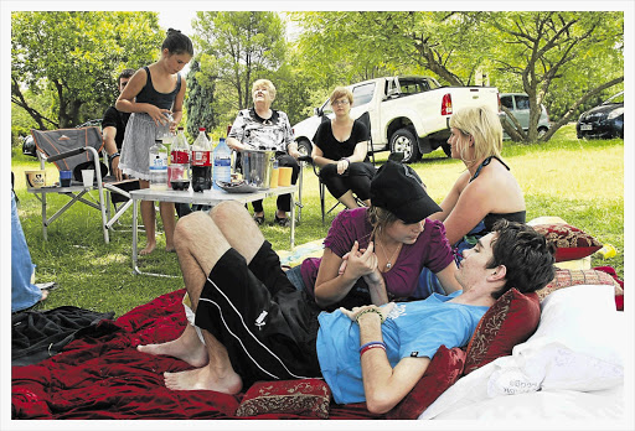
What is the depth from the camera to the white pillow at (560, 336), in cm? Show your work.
Edge pixels: (489, 376), (624, 375)
Real span across the line of sight ≈ 34.8 cm
Span in the image = √((624 − 489)² + (376 − 375)²) = 135 px
Focal length ≈ 540 px
Distance from the camera = focal length × real span ÷ span in the image = 540 × 34.8 ÷ 135 = 139.2 cm
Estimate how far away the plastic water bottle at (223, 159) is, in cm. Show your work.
Edge pixels: (220, 138), (219, 184)
Real span across the line of sight ≈ 30.3 cm
Span in the image = √((220 − 219)² + (184 − 138)²) = 46 px
Distance from the camera = focal length × real span ÷ span in the image = 540 × 30.3 ÷ 46 = 355.7 cm
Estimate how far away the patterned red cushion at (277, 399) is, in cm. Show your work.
Edge pixels: (242, 397), (330, 399)
Real span across the line of sight ≈ 25.8 cm
Span in the image = √((330 − 242)² + (399 − 397)²) = 88 px
Distance from the camera = focal length × real span ÷ span in the image = 540 × 25.8 ÷ 88 = 158.3 cm
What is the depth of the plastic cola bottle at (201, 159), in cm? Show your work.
Edge pixels: (201, 127), (201, 192)
Real span across the line of sight ≈ 39.7 cm
Span in the image = 192 − 127 = 65 px
Distance from the camera = focal length × real span ÷ span in the image = 540 × 39.7 ÷ 65 = 329.8 cm
